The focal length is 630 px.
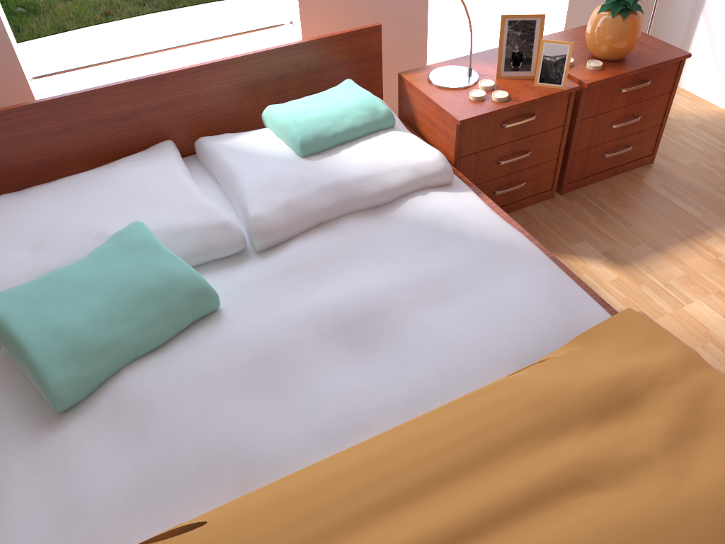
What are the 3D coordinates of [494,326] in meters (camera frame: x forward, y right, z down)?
(1.37, 0.29, 0.12)

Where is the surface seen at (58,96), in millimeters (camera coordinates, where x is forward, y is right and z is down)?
(1738, -842, -485)

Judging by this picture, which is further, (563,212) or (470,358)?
(563,212)

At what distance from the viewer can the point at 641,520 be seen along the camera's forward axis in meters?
1.00

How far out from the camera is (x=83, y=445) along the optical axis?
46.6 inches

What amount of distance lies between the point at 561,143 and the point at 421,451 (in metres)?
1.35

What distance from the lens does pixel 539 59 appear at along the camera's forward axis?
1.91 metres

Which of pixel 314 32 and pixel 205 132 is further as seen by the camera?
pixel 314 32

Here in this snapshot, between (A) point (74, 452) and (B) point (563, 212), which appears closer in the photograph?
(A) point (74, 452)

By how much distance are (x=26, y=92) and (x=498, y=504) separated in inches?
70.8

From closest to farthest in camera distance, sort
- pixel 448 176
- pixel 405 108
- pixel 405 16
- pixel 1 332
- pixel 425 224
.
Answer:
pixel 1 332
pixel 425 224
pixel 448 176
pixel 405 108
pixel 405 16

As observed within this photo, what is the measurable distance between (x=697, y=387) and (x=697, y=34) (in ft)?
6.78

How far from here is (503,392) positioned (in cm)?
120

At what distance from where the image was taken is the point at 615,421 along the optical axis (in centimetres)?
115

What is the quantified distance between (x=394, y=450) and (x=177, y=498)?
392 millimetres

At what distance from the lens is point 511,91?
1.93 meters

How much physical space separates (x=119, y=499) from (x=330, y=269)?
2.27ft

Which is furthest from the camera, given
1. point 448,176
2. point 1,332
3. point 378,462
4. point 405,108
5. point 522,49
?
point 405,108

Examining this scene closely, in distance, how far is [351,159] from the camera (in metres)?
1.75

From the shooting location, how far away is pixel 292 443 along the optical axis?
1174mm

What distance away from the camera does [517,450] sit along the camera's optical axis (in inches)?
43.8

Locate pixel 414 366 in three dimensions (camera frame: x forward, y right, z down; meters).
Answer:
(1.29, 0.11, 0.19)

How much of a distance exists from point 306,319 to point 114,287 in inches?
16.4
